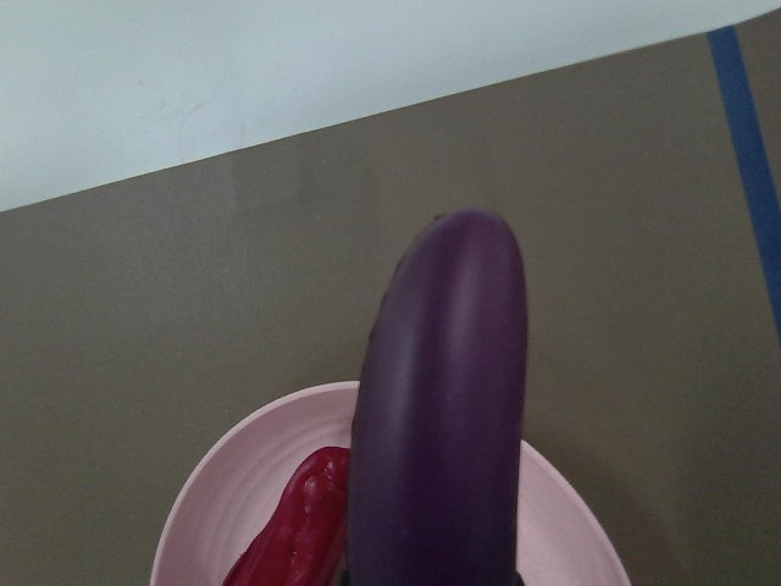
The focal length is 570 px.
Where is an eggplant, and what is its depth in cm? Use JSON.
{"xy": [432, 493], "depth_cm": 11.9}
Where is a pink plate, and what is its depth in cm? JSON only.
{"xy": [228, 497], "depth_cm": 25.5}
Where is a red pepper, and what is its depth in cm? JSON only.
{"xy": [297, 549], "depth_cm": 22.3}
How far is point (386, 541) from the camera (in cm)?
12.1
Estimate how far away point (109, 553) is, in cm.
29.2
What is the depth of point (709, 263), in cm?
22.0
